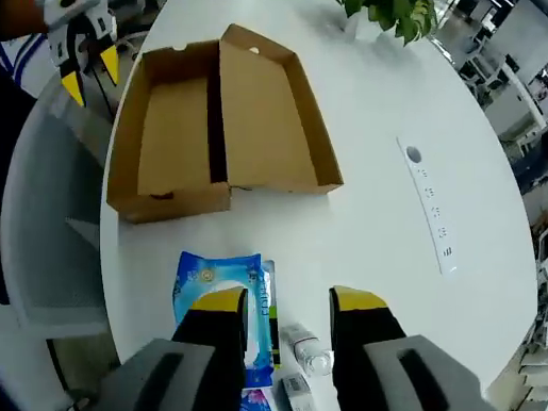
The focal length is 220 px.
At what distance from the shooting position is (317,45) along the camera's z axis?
0.48 meters

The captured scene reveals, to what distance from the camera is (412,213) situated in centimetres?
35.3

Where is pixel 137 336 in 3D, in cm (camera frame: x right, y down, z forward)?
(-20.2, 19.6, 24.3)

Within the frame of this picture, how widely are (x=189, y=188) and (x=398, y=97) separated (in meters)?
0.53

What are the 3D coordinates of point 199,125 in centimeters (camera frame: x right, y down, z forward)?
(-13.1, -13.8, 35.7)

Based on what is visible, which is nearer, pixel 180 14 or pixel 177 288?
pixel 177 288

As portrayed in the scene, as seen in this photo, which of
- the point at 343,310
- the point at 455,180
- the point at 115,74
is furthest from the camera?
the point at 455,180

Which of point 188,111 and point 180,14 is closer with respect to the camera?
point 188,111

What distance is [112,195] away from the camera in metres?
0.22

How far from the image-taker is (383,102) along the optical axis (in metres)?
0.44

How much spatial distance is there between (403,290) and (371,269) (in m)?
0.07

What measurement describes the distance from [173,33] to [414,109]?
0.70 m

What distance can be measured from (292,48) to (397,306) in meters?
0.61

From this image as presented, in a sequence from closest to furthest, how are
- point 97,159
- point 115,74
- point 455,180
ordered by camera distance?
point 115,74
point 97,159
point 455,180

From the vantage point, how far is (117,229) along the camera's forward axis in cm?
28.9

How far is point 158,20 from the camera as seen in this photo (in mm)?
480

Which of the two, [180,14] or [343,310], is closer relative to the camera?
[343,310]

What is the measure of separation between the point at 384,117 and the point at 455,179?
0.756 feet

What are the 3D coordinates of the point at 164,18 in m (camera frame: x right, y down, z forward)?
(-0.385, -0.614, 0.486)

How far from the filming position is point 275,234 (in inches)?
12.48

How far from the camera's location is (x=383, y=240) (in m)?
0.33

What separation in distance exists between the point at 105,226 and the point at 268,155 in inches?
11.18

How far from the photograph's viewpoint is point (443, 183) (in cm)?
38.5
